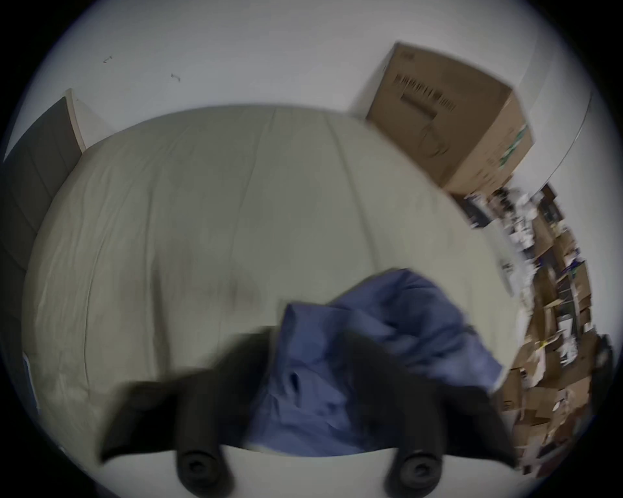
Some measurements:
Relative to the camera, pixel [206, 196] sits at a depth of 264 millimeters.
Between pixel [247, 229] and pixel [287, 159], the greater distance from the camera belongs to pixel [287, 159].
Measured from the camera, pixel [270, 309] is 202 millimeters away.
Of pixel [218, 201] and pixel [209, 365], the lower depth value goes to pixel [209, 365].
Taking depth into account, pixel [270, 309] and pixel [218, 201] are 188 millimeters apart.
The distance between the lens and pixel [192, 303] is 181 millimeters.
